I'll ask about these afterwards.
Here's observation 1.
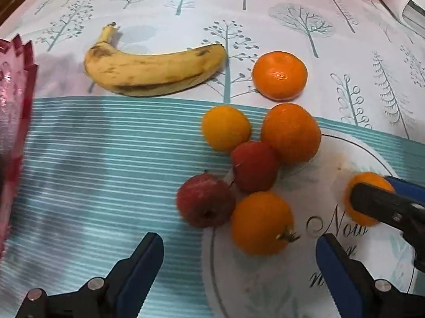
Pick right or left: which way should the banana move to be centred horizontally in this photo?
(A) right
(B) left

A

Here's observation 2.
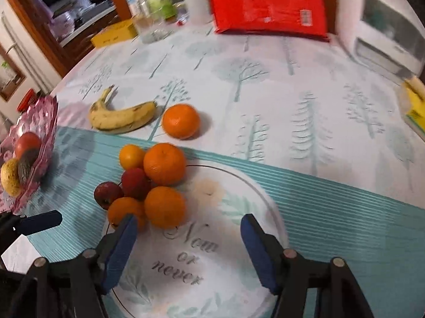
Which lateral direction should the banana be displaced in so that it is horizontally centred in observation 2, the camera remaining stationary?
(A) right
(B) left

A

